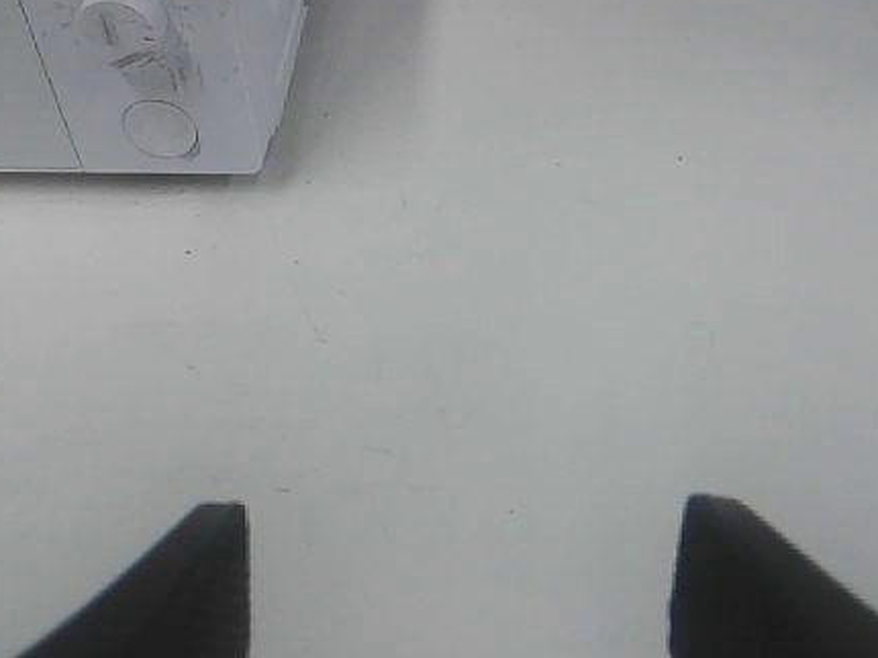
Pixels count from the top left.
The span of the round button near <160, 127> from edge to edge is 0.035m.
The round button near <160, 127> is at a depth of 0.508m.
